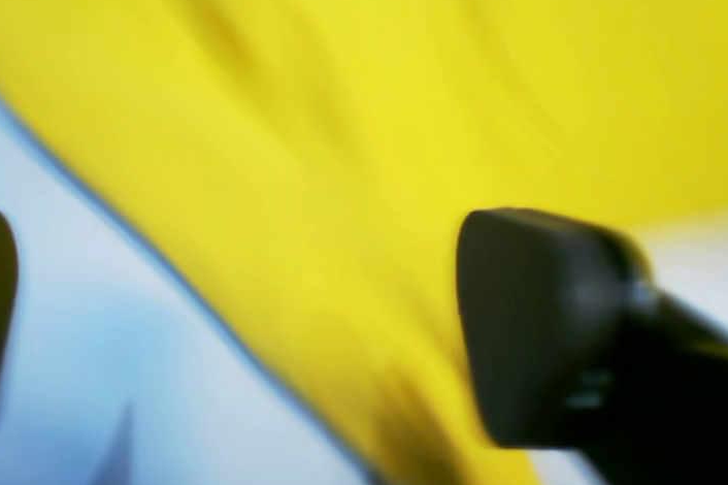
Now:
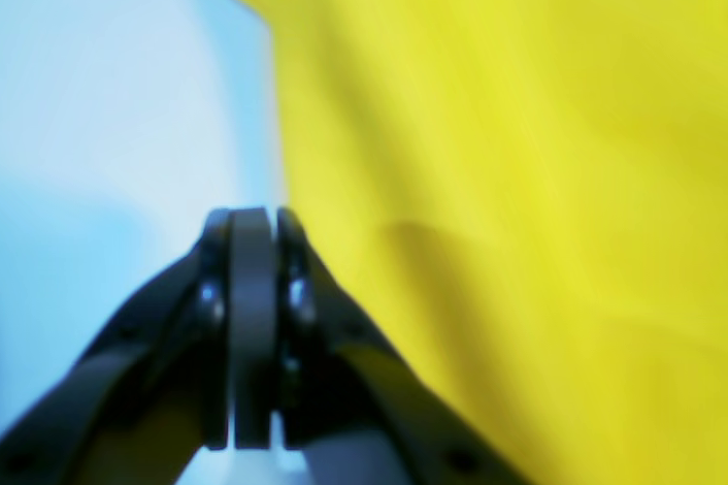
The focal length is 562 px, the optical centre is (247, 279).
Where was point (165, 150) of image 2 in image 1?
out of view
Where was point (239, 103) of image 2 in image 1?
out of view
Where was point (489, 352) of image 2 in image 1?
[301, 2]
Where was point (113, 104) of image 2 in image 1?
out of view
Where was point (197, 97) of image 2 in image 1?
out of view
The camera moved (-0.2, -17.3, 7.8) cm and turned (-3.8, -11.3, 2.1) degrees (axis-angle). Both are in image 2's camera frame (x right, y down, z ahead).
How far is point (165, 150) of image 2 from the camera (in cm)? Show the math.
Same point in image 1: out of view, so can't triangulate
Depth ≈ 20.3 cm
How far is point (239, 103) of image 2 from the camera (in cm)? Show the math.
Same point in image 1: out of view, so can't triangulate
Depth ≈ 19.3 cm
